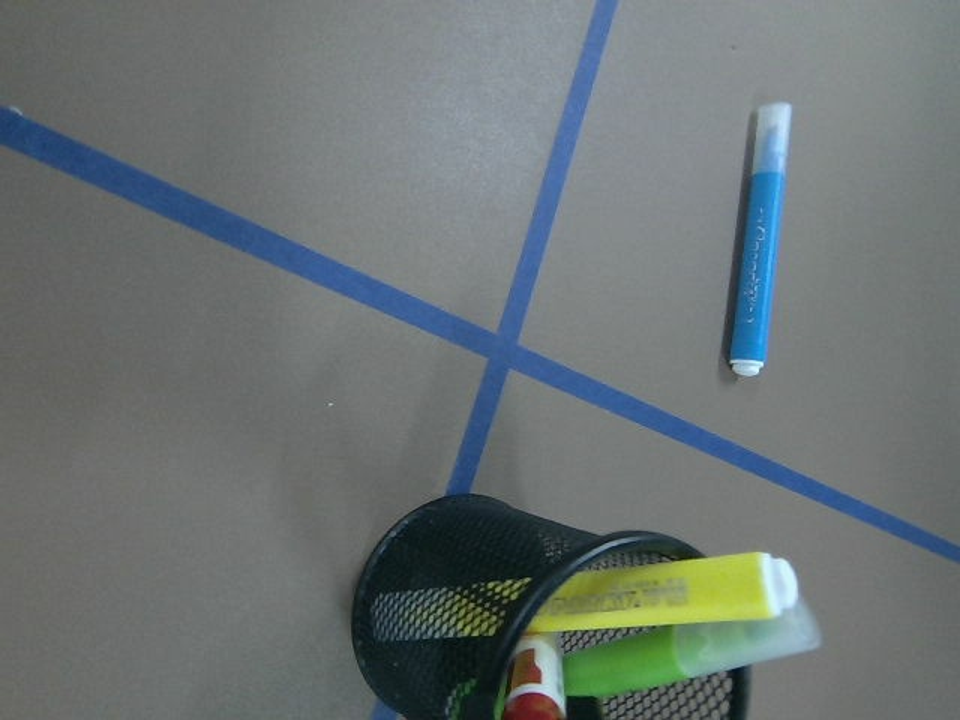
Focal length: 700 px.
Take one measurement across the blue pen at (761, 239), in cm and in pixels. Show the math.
Actual span ≈ 15.6 cm
Opposite edges: (745, 376), (777, 103)
Apparent span = √((777 − 745)² + (376 − 103)²) = 275 px
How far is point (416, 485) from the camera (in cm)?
28.2
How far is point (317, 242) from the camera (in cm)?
26.4
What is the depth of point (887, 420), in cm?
45.0
